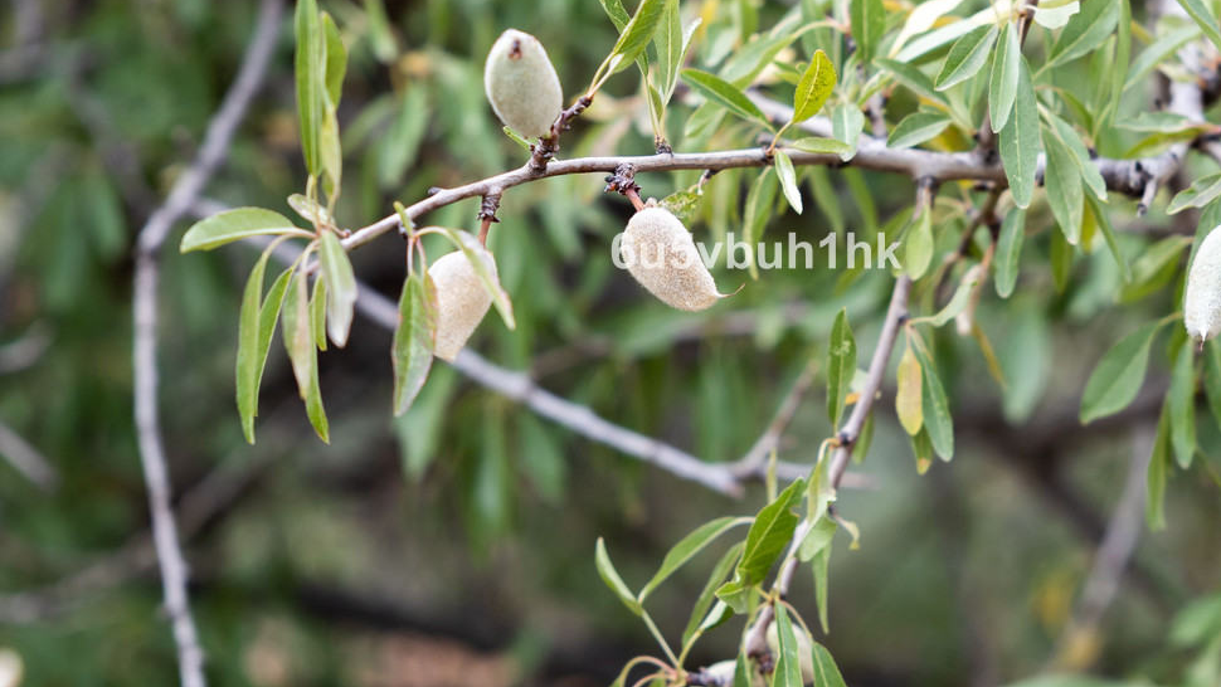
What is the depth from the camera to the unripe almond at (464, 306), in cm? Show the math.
Opposite edges: (451, 250), (457, 358)
Real span across the line of sight ≈ 2.9 cm
Span in the image = √((457 - 451)² + (358 - 250)²) = 108 px
Focal length ≈ 6270 px
Distance = focal length · real span / span in the image = 6270 · 2.9 / 108 = 168.4 cm
